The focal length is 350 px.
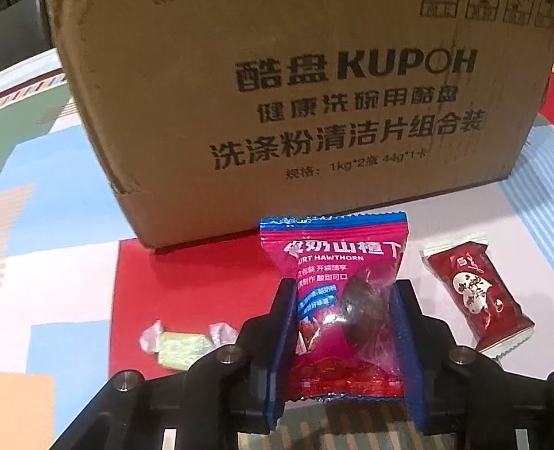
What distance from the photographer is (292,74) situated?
0.121 metres

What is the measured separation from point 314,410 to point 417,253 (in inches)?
3.72

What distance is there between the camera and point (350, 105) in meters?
0.135

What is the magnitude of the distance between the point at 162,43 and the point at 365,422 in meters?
0.160

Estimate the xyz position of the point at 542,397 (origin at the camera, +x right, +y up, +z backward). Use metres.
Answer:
(0.057, -0.042, -0.056)

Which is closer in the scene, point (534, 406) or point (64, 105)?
point (534, 406)

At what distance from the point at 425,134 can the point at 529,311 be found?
0.105 metres

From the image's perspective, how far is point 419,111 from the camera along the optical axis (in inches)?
5.58

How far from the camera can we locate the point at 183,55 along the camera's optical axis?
0.109 meters

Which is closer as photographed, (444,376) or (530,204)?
(444,376)

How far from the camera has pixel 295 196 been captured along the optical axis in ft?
0.561

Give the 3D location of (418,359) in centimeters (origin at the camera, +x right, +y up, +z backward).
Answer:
(3.1, -3.2, -7.3)

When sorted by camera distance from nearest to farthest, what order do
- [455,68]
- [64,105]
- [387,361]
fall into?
[387,361] < [455,68] < [64,105]

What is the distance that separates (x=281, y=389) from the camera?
3.08 inches

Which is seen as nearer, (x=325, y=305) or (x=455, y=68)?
(x=325, y=305)

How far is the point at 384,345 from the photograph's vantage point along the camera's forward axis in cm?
9.9

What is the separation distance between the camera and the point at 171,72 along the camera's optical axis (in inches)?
4.45

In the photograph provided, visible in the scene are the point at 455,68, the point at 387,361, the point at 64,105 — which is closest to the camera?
the point at 387,361

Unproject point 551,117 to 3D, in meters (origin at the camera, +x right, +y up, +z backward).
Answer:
(0.246, 0.096, -0.238)

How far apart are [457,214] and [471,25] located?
0.110 metres

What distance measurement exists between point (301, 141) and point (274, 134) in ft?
0.042

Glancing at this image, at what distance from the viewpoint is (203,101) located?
124mm
